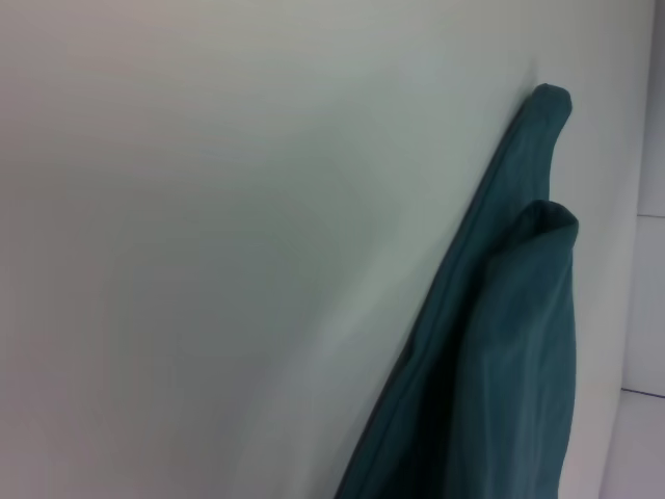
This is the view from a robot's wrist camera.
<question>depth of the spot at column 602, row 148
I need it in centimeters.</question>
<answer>53.4 cm</answer>
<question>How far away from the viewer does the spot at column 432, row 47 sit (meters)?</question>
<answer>0.190 m</answer>
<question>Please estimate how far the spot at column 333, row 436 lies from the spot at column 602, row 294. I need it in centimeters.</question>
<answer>58.4 cm</answer>
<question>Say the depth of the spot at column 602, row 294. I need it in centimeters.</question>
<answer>67.3 cm</answer>
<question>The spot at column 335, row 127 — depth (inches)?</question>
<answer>5.7 in</answer>
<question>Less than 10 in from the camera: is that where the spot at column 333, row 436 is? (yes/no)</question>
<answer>Yes</answer>
